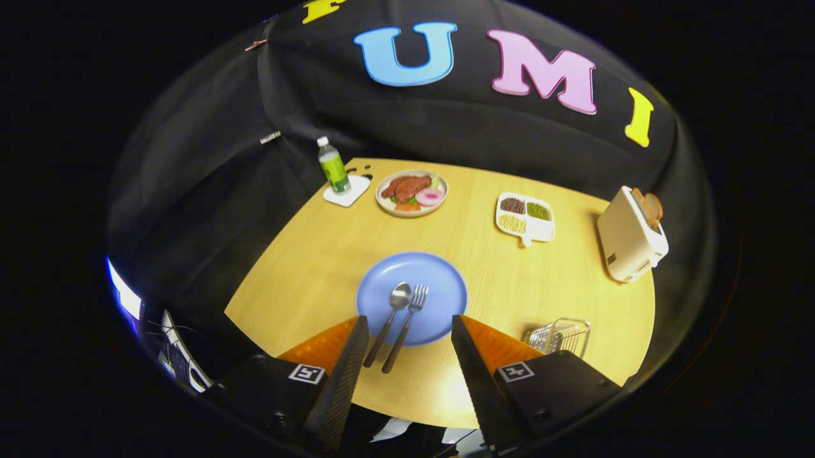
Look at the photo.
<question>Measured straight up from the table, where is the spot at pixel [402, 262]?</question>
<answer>About 0.6 in.</answer>
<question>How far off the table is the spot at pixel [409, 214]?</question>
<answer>About 0.6 in.</answer>
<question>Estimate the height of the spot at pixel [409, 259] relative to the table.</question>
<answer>About 0.8 in.</answer>
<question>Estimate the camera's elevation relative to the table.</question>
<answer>About 14.8 in.</answer>
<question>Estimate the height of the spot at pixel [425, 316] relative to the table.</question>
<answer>About 0.0 in.</answer>
